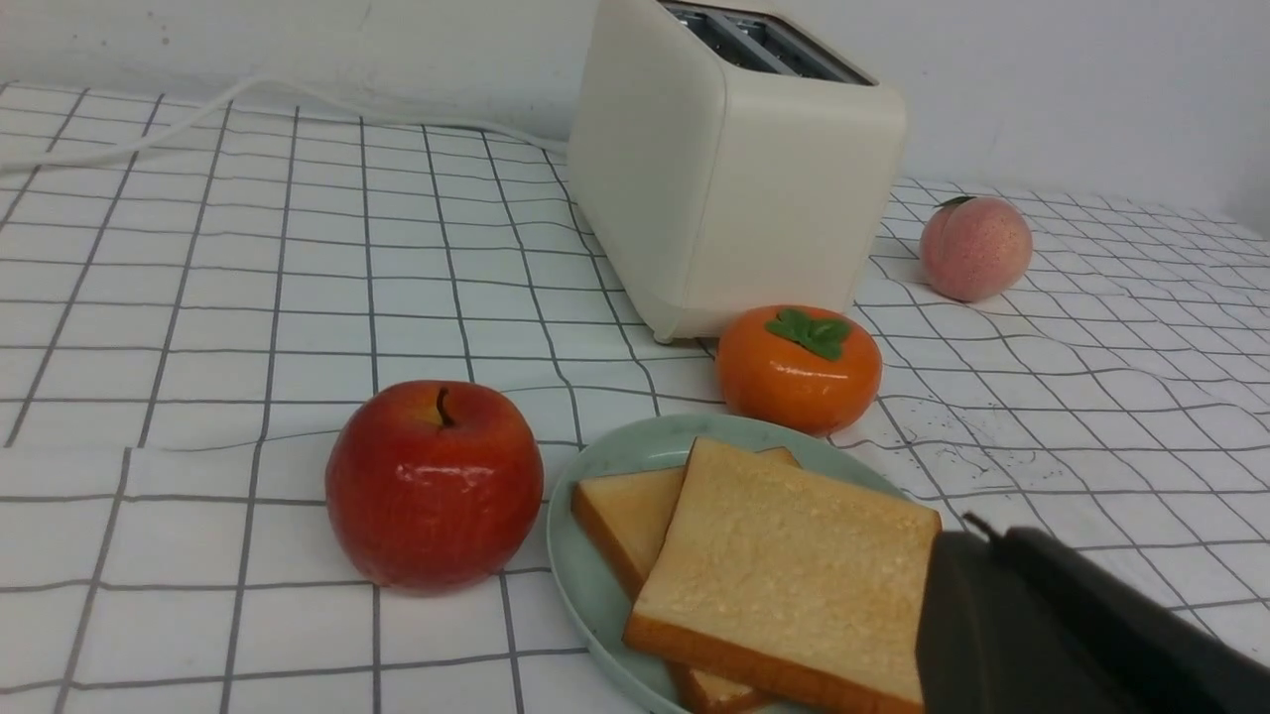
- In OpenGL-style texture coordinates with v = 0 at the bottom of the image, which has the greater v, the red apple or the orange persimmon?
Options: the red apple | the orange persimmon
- the orange persimmon
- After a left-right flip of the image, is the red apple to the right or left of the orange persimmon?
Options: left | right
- right
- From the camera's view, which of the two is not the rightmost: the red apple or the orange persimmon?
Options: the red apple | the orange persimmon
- the red apple
